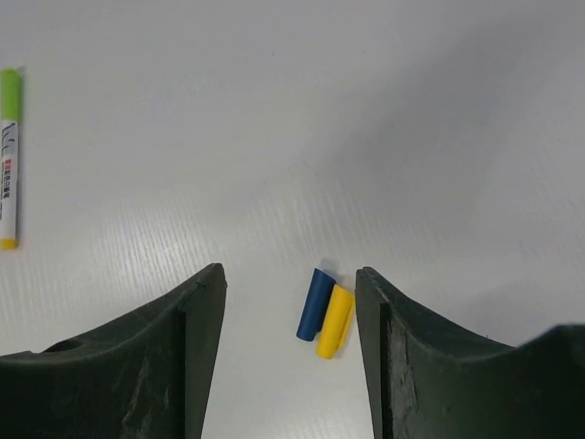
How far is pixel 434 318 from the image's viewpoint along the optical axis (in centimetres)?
9.1

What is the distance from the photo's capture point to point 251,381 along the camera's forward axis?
0.241 m

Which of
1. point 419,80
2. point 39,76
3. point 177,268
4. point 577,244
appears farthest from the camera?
point 39,76

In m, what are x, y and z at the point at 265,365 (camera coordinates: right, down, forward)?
(-0.016, 0.089, 0.240)

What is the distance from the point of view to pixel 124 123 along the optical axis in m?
0.290

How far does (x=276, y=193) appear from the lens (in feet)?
0.831

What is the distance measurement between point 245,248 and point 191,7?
180 mm

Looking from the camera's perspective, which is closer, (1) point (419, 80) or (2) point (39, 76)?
(1) point (419, 80)

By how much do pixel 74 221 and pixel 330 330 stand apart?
200 mm

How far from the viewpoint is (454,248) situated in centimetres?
22.2

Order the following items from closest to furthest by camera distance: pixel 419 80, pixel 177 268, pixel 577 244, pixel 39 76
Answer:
1. pixel 577 244
2. pixel 419 80
3. pixel 177 268
4. pixel 39 76

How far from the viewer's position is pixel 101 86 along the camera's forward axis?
0.986ft

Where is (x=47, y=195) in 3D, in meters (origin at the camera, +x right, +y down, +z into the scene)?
(-0.182, -0.018, 0.299)

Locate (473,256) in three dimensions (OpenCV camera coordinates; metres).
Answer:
(0.101, 0.021, 0.218)

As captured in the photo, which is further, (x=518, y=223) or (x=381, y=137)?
(x=381, y=137)

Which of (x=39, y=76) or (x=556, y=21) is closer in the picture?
(x=556, y=21)

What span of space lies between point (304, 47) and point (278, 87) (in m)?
0.032

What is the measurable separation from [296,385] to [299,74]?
0.195 meters

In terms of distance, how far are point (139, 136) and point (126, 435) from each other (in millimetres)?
248

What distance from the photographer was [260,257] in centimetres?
25.0

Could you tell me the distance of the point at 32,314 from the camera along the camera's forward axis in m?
0.288

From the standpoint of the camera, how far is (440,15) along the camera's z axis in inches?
9.53

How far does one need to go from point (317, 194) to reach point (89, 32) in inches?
8.83
